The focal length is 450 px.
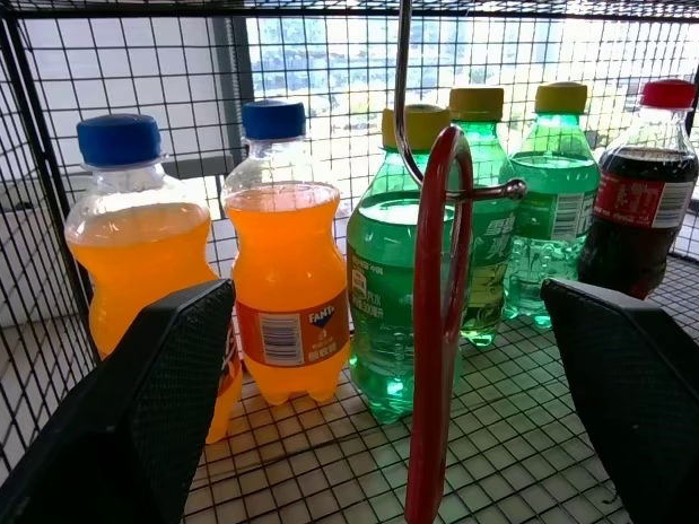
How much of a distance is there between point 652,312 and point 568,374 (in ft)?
0.07

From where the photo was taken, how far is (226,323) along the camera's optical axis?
0.312ft

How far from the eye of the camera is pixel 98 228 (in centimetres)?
17.8

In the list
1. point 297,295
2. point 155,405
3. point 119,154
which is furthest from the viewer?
point 297,295

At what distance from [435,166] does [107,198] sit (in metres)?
0.15

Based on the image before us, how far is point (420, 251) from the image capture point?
84 mm

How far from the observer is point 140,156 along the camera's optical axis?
0.588 ft

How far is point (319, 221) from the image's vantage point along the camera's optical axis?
21.6 centimetres

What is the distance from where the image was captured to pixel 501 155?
258mm

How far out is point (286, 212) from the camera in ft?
0.68

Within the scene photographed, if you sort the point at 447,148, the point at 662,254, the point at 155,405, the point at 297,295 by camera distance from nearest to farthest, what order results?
1. the point at 155,405
2. the point at 447,148
3. the point at 297,295
4. the point at 662,254

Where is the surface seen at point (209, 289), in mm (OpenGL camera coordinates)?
(-28, -5, -89)

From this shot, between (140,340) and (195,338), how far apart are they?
12 millimetres

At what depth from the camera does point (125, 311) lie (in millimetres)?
191

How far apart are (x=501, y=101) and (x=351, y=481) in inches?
8.60

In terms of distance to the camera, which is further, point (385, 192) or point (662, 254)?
point (662, 254)

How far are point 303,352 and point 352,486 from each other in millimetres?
69

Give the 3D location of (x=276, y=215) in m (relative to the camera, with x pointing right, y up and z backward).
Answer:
(-0.034, 0.022, -0.208)

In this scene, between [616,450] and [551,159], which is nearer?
[616,450]

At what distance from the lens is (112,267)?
0.18m

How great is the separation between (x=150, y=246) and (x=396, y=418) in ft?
0.51

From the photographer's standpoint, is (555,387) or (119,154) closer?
(119,154)

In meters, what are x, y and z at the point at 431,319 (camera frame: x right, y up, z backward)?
(0.016, -0.011, -0.086)
